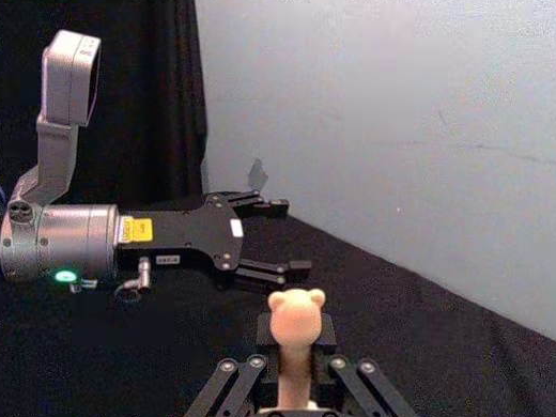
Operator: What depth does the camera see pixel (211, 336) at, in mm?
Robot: 442
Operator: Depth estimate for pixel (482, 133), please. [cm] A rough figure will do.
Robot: 45
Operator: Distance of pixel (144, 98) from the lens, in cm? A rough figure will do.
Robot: 92
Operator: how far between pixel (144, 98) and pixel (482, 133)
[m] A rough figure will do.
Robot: 0.71
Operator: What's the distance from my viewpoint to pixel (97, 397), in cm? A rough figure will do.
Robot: 36
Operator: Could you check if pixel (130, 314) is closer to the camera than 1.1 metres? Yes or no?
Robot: yes
